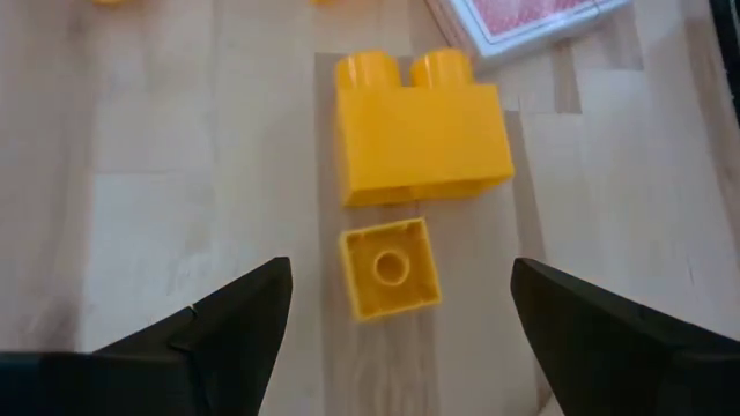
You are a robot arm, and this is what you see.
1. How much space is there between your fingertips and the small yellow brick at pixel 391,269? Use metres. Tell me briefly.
Around 0.032 meters to the small yellow brick at pixel 391,269.
